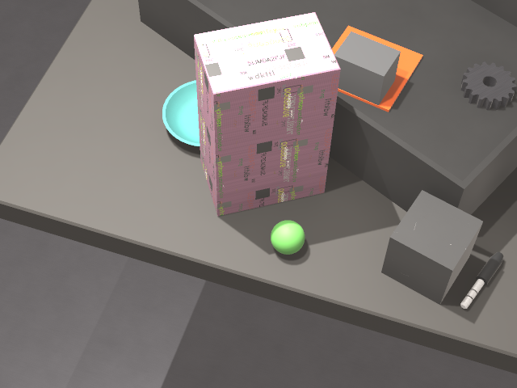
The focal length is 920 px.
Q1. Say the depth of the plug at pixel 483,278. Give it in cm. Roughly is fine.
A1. 75 centimetres.

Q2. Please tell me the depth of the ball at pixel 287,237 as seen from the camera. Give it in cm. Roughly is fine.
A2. 75 centimetres.

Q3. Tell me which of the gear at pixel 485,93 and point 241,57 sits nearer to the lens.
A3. Point 241,57.

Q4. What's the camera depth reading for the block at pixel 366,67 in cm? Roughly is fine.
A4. 83 centimetres.

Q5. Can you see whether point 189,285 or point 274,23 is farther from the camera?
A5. Point 189,285.

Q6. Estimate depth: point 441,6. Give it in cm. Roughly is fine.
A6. 94 centimetres.

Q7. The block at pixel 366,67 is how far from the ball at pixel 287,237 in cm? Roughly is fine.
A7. 19 centimetres.

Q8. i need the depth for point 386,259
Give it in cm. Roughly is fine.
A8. 75 centimetres.

